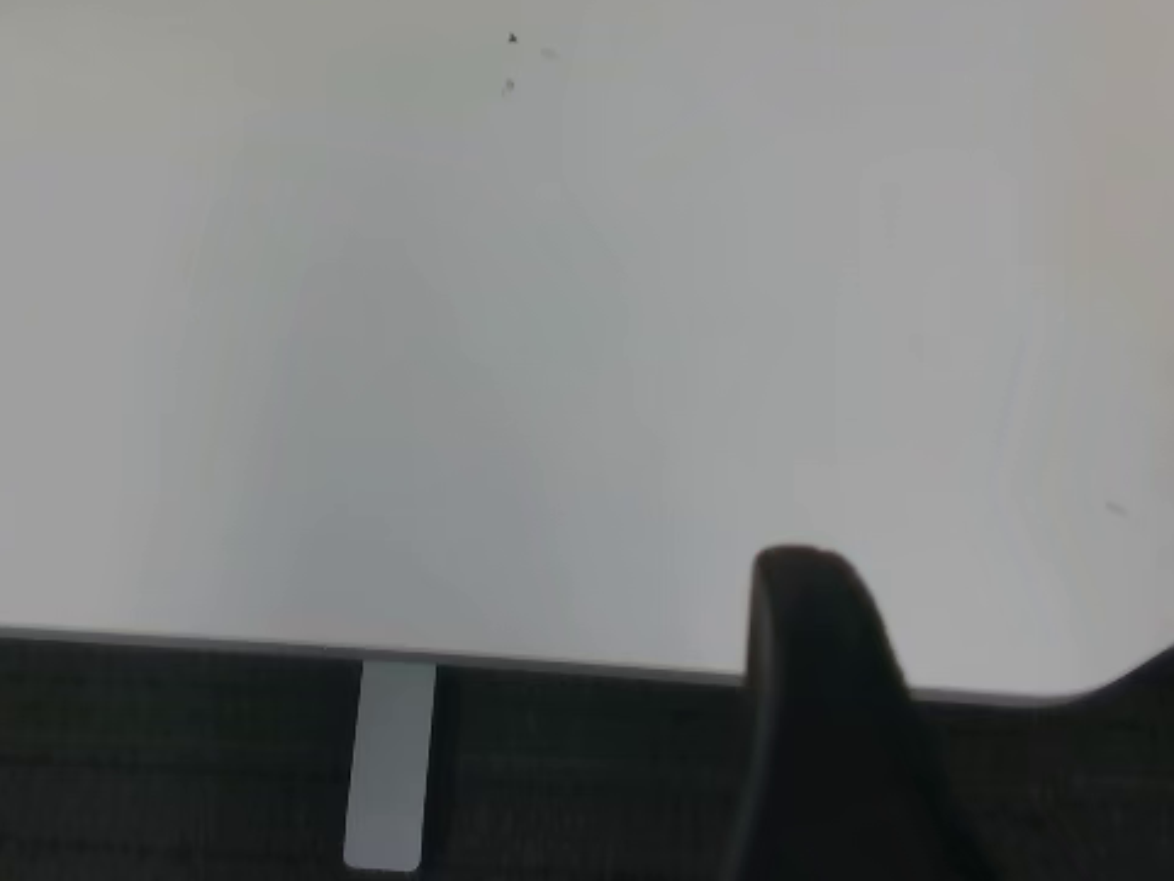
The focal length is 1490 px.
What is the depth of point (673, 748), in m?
1.34
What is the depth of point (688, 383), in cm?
51.1
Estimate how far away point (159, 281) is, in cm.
53.5
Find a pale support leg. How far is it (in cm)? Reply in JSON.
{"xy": [388, 794], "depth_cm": 131.1}
